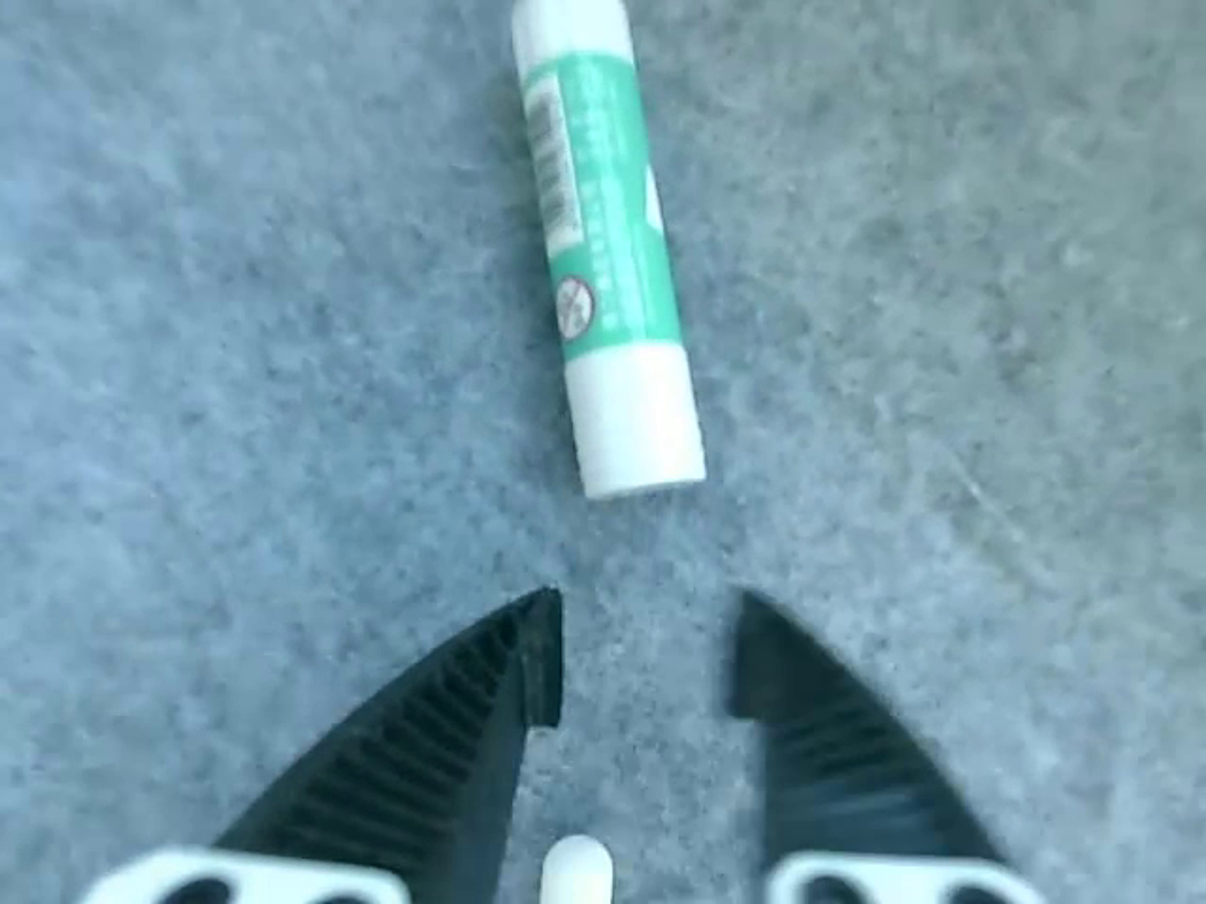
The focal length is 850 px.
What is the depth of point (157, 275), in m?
0.146
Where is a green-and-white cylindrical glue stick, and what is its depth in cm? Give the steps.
Location: (603, 247)
Edges: (546, 252), (663, 232)
Span in the image = sqrt((663 - 546)^2 + (252 - 232)^2) = 119 px
Actual span: about 1.9 cm
Distance = focal length * actual span / span in the image = 850 * 1.9 / 119 = 13.6 cm
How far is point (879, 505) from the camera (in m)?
0.146
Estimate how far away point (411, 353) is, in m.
0.146
